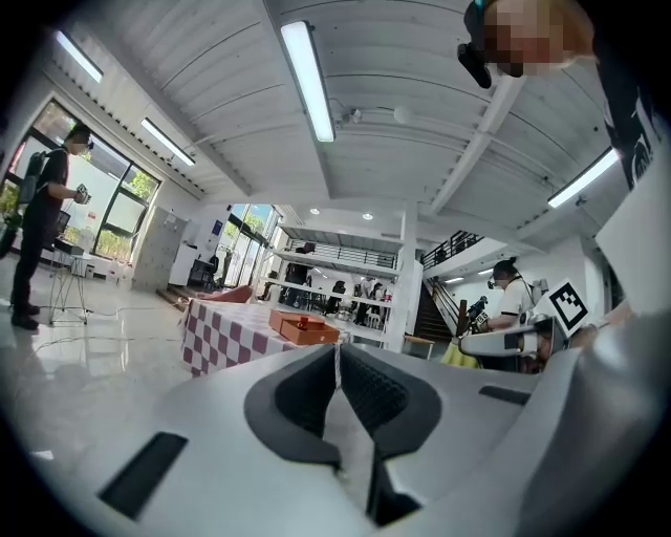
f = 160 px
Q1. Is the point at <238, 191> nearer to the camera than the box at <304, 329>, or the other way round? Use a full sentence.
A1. Between the box at <304, 329> and the point at <238, 191>, the lens is nearest to the box at <304, 329>.

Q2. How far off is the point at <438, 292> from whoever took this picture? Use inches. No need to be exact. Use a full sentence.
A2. The depth of the point at <438, 292> is 218 inches.

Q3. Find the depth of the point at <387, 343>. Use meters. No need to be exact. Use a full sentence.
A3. The distance between the lens and the point at <387, 343> is 2.12 meters.

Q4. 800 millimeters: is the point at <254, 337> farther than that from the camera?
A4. no

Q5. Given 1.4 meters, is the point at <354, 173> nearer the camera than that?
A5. no

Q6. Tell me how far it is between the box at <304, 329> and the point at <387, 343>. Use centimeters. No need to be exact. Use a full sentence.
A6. Between the box at <304, 329> and the point at <387, 343>, the distance is 196 centimeters.

